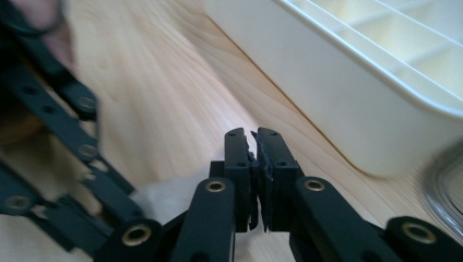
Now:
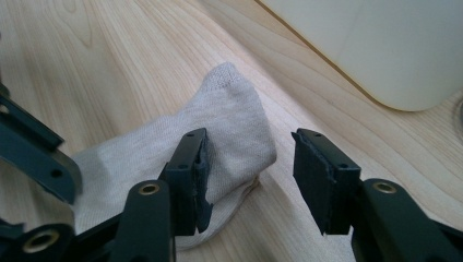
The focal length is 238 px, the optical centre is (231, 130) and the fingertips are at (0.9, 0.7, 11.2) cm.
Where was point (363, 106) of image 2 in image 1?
[342, 169]
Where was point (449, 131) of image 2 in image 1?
[413, 196]
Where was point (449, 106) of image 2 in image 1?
[414, 174]
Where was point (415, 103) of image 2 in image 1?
[384, 171]
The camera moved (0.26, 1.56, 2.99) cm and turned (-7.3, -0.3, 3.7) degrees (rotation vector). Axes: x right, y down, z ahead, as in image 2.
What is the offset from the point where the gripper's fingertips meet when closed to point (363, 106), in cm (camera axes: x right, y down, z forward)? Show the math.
Same point in image 1: (342, 169)
Lens distortion: small
Corrected for the turn = (342, 169) rotated by (7.3, 0.3, -3.7) degrees = (344, 131)
Shift in y = 131 - 106 = 25 px
Pixels from centre = 131 - 130 = 1 px
Depth = (focal length · move down - pixels from centre · move ahead) / shift = (238 · 1.56 - 1 · 2.99) / 25 = (371.28 - 2.99) / 25 = 368.29 / 25 = 14.7 cm
Right of the camera = (x - centre x) · depth / focal length = (363 - 231) · 14.7 / 238 = 8.2 cm
Down from the camera = (y - centre y) · depth / focal length = (106 - 130) · 14.7 / 238 = -1.5 cm
Offset = (right, down, depth) - fingertips = (8.2, -1.5, 14.7) - (0.9, 0.7, 11.2) = (7.3, -2.2, 3.5) cm
Between the fingers? no
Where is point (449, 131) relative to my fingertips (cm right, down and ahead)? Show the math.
Same point in image 1: (413, 196)
Lens distortion: small
Corrected for the turn = (413, 196) rotated by (7.3, 0.3, -3.7) degrees = (414, 153)
Shift in x = 414 - 449 = -35 px
Pixels from centre = 414 - 231 = 183 px
Depth = (focal length · move right - pixels from centre · move ahead) / shift = (238 · 0.26 - 183 · 2.99) / (-35) = (61.88 - 547.17) / (-35) = -485.29 / (-35) = 13.9 cm
Right of the camera ≈ 12.9 cm
Down from the camera ≈ 0.0 cm
Offset = (right, down, depth) - fingertips = (12.9, 0.0, 13.9) - (0.9, 0.7, 11.2) = (12.0, -0.7, 2.7) cm
Between the fingers? no
